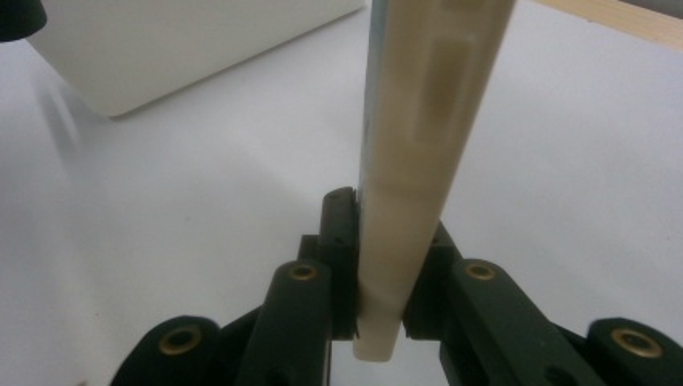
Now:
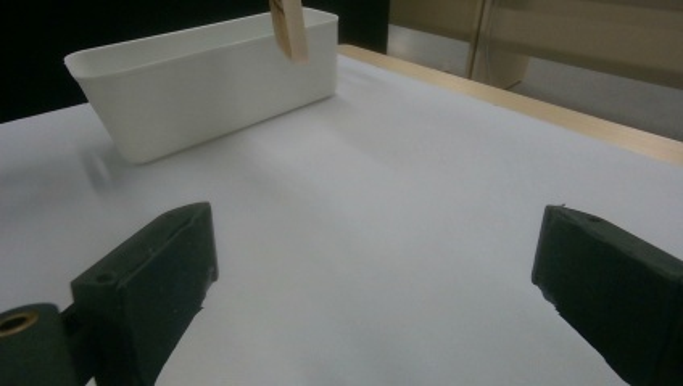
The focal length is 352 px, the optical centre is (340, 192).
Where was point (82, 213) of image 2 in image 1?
[46, 191]
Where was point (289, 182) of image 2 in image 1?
[305, 147]
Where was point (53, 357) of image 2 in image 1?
on the gripper
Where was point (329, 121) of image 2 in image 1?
[356, 49]
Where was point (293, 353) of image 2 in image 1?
out of view
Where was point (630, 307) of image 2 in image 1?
on the gripper
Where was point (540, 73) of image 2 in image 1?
out of view
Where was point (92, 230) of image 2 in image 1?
[58, 219]
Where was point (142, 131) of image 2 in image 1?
[107, 75]
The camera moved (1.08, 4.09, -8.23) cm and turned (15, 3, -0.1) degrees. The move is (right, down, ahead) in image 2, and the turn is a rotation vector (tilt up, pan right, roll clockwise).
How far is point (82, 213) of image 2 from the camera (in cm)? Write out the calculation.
Same point in image 1: (46, 191)
Lens distortion: small
Corrected for the turn = (46, 191) rotated by (-15, -3, 0.1) degrees = (2, 287)
Shift in x = 2 - 82 = -80 px
Pixels from centre = 2 - 340 = -338 px
Depth = (focal length * move right - pixels from centre * move ahead) / shift = (352 * 1.08 - (-338) * (-8.23)) / (-80) = (380.16 - 2781.74) / (-80) = -2401.58 / (-80) = 30.0 cm
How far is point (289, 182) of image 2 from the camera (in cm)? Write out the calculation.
Same point in image 1: (305, 147)
Lens distortion: small
Corrected for the turn = (305, 147) rotated by (-15, -3, 0.1) degrees = (286, 240)
Shift in y = 240 - 182 = 58 px
Pixels from centre = 240 - 192 = 48 px
Depth = (focal length * move down - pixels from centre * move ahead) / shift = (352 * 4.09 - 48 * (-8.23)) / 58 = (1439.68 - (-395.04)) / 58 = 1834.72 / 58 = 31.6 cm
